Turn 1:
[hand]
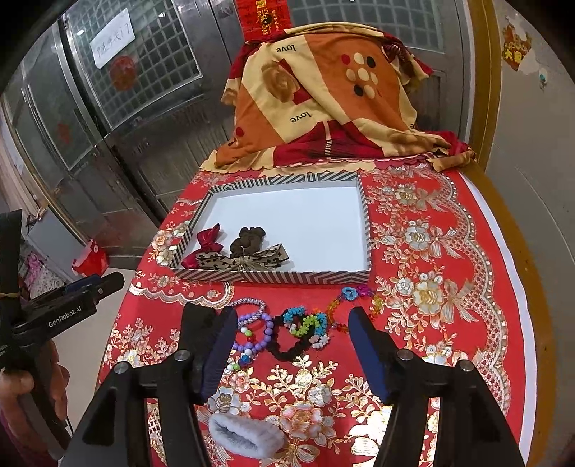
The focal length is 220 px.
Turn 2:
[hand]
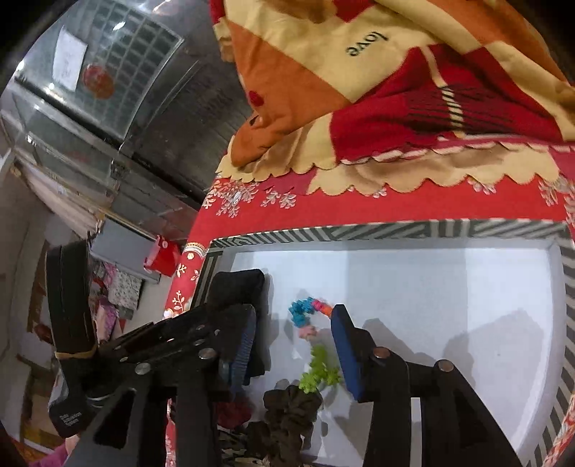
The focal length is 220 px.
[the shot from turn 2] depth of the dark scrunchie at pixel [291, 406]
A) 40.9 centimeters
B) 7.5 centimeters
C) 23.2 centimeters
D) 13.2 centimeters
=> D
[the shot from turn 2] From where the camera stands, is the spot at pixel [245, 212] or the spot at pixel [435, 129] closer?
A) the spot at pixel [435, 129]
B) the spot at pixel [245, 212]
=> A
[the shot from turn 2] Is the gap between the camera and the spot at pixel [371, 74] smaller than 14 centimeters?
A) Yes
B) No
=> B
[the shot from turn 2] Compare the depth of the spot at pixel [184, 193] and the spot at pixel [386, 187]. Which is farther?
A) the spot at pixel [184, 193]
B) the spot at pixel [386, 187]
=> A
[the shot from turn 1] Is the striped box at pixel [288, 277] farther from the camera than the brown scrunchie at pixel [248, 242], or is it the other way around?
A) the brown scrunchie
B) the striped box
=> A
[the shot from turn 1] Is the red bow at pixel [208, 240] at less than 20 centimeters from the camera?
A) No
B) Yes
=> A
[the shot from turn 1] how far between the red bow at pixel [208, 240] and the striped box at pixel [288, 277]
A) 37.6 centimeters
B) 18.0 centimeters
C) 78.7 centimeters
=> B
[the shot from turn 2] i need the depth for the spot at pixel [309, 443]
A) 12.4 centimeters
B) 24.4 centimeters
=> A
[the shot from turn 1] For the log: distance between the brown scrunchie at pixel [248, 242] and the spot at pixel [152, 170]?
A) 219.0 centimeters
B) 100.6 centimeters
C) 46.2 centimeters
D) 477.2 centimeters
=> B
